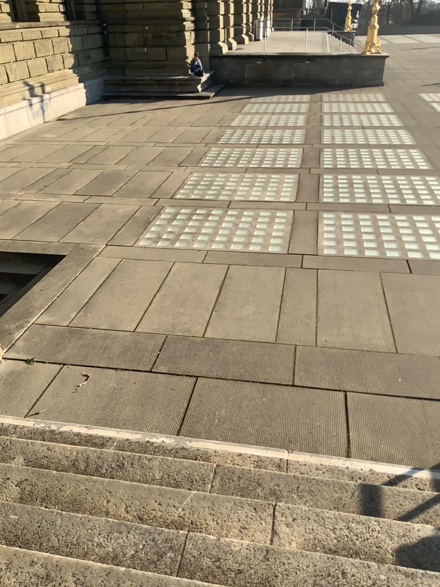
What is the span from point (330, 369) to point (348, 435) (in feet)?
2.75

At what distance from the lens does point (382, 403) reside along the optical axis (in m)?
3.98

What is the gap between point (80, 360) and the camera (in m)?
4.61

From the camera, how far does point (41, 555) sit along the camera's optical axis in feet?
7.29

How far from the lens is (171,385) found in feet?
14.0

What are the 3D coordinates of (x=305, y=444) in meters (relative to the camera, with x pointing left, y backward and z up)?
(-0.64, -3.61, -1.17)

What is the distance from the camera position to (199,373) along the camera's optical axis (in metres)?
4.39

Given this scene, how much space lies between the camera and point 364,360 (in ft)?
14.9

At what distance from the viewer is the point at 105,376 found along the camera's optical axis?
4.39 m

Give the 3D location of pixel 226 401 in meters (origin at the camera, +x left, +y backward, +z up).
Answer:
(-0.07, -4.06, -0.96)

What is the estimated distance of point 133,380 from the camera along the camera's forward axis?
4.32 meters

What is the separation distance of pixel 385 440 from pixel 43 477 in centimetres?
241

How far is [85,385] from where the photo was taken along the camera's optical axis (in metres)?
4.27

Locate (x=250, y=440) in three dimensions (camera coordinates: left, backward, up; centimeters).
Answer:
(-23, -367, -116)
